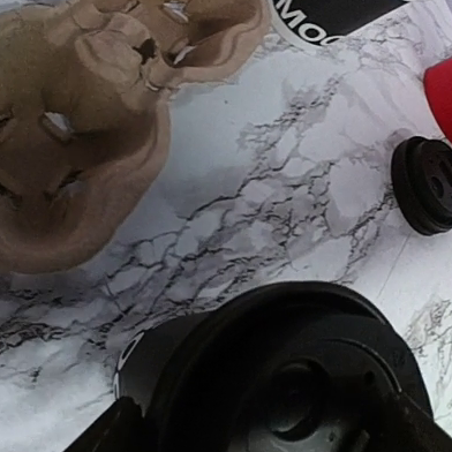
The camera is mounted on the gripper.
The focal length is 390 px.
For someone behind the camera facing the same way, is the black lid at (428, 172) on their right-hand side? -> Yes
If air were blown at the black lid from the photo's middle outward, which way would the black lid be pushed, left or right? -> Right
